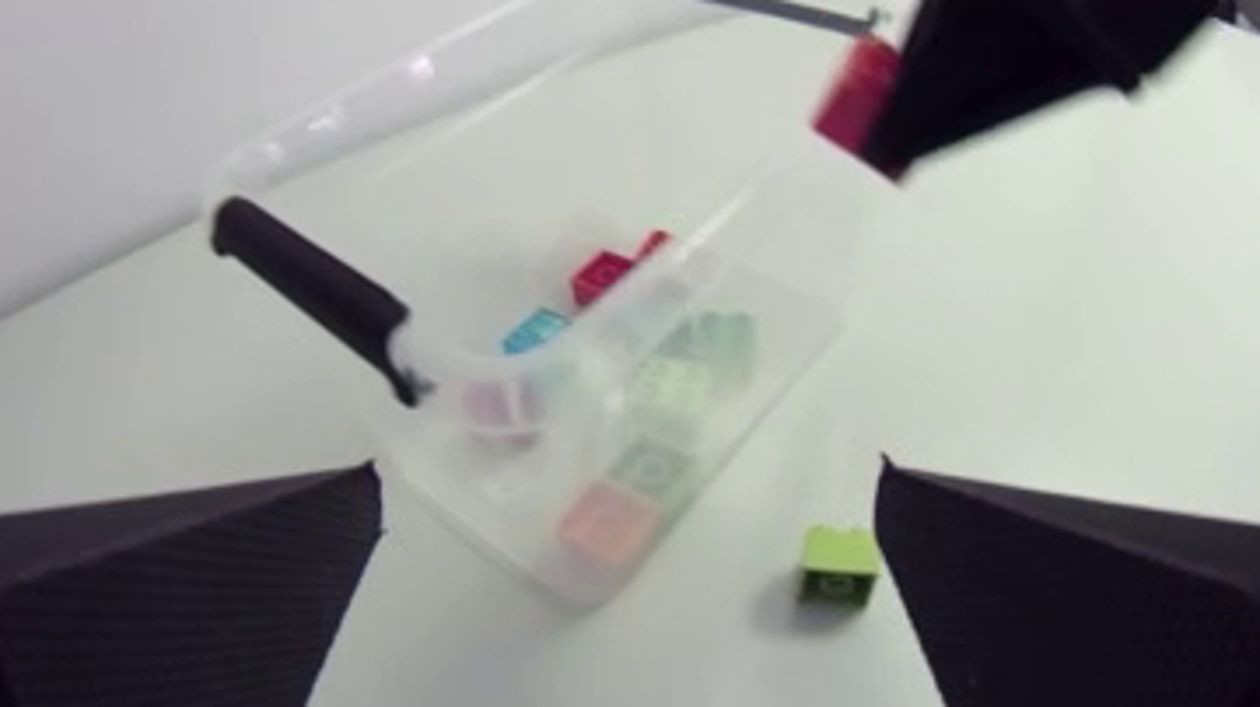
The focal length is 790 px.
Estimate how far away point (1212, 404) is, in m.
0.354
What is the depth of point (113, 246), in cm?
56.2
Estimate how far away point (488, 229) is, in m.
0.513
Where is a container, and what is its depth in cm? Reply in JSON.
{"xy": [561, 218], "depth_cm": 51.8}
